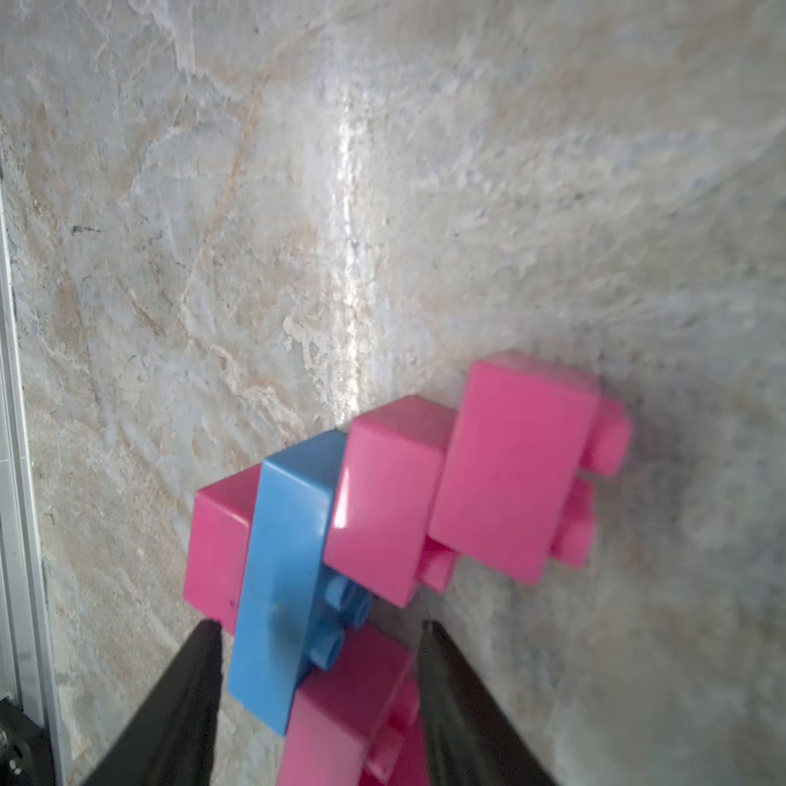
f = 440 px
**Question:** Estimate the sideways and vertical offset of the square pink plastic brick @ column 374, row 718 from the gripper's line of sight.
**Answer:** right 0.9 centimeters / down 1.5 centimeters

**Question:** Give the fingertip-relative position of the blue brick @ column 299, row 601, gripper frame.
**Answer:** left 0.7 centimeters / up 0.8 centimeters / forward 0.3 centimeters

